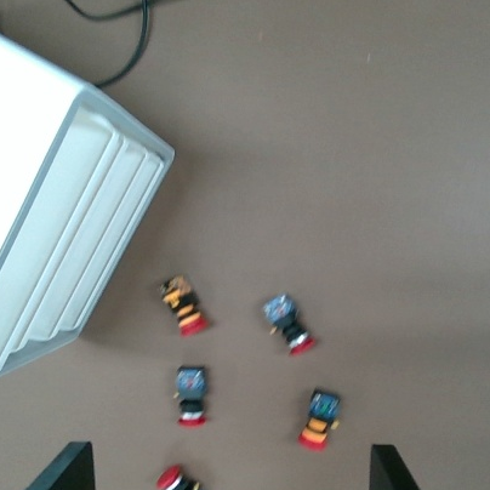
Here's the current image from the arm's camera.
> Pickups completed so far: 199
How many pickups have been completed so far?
So far, 199 pickups have been completed.
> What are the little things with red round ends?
small toy figures
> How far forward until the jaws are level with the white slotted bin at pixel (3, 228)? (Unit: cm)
18.8
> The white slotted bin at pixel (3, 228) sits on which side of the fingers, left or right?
left
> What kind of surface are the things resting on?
a plain greyish-brown surface
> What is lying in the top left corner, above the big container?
a black cable
